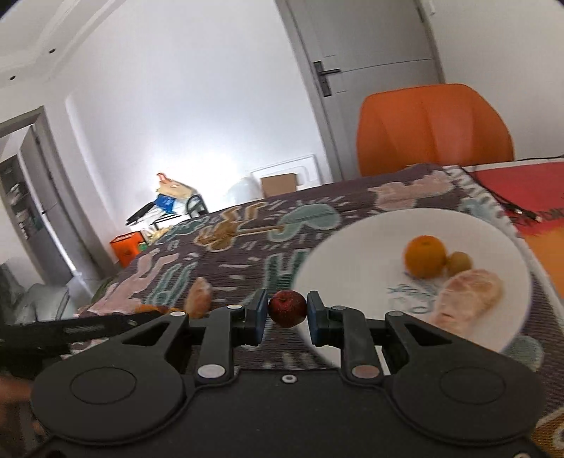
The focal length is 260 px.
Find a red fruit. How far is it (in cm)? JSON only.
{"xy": [286, 305], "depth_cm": 11.7}
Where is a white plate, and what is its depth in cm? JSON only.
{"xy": [355, 269], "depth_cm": 25.4}
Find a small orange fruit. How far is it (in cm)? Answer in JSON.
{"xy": [425, 253], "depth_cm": 20.9}
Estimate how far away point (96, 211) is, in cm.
220.7
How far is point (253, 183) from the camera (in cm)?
178.2
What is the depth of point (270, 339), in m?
0.225
